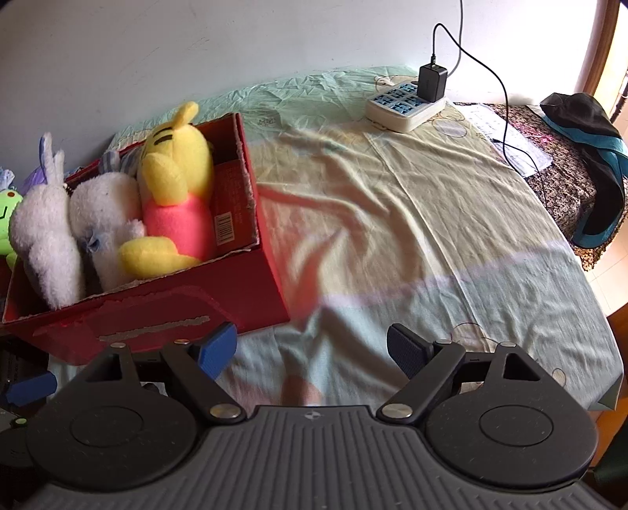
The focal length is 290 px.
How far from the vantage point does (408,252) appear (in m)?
0.321

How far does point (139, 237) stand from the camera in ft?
0.596

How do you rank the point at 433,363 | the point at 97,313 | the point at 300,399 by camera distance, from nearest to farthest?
the point at 433,363 → the point at 97,313 → the point at 300,399

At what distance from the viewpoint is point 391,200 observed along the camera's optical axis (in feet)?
1.171

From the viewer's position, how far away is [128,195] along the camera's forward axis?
21.3cm

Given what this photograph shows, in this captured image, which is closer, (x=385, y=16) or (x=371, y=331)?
(x=371, y=331)

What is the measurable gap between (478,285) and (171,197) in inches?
12.53

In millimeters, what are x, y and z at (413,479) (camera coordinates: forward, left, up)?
(37, -17, -38)

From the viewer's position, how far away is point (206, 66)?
522mm

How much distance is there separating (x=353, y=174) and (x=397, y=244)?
12.4 centimetres

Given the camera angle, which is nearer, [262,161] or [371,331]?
[371,331]

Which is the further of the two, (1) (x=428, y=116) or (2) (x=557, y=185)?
(2) (x=557, y=185)

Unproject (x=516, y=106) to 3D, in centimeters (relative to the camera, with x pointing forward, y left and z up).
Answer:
(74.7, -71.1, 52.1)

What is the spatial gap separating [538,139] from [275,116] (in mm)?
775

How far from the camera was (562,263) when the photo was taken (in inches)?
11.55

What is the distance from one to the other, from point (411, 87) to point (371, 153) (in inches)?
8.17

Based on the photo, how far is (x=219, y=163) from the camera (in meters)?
0.317

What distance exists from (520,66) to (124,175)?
3.567ft

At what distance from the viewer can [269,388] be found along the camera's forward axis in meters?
0.251

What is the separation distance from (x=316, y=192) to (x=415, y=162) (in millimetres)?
162

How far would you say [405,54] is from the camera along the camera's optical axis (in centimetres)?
59.1

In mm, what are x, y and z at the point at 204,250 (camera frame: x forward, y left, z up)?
(208, 81, 3)

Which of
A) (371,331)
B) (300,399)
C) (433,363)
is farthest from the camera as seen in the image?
(371,331)
